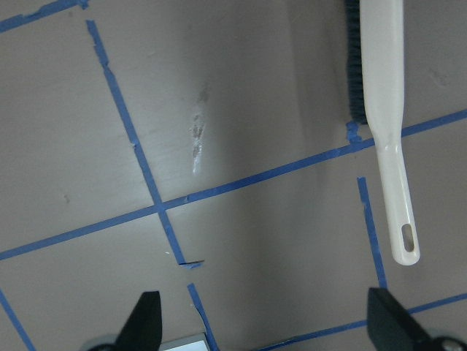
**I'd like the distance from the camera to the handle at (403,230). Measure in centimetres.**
33.9 cm

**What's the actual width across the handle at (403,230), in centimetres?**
2.5 cm

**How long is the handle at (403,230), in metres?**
0.125 m

